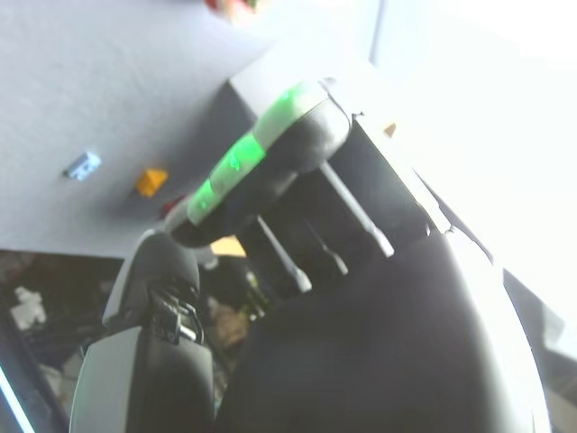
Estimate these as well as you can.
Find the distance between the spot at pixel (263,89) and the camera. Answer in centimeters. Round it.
It's 37cm away.
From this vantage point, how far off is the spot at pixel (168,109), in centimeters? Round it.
Maybe 34cm.
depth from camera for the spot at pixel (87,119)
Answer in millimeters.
Estimated at 287mm.
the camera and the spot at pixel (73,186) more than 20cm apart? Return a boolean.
true
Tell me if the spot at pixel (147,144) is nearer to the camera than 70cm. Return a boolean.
true
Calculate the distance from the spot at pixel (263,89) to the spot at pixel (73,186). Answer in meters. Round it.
Estimated: 0.25m.
